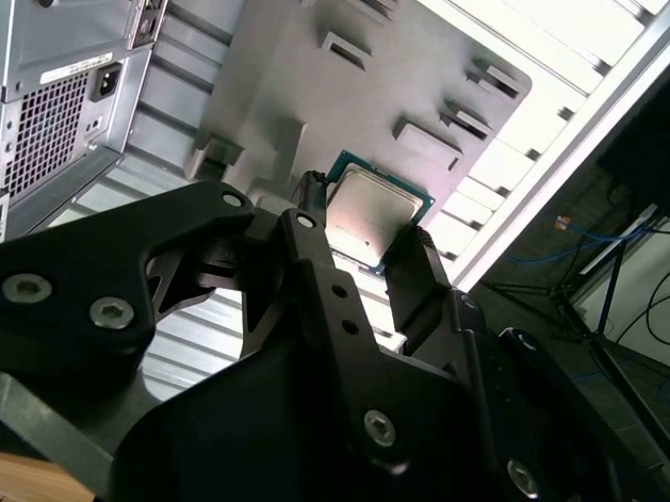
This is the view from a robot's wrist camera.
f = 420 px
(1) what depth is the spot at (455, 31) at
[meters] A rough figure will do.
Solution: Approximately 0.31 m
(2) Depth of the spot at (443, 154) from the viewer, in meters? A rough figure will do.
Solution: Approximately 0.35 m
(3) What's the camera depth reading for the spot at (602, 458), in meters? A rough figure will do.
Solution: Approximately 0.09 m
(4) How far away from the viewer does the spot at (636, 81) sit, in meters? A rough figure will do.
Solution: Approximately 0.33 m
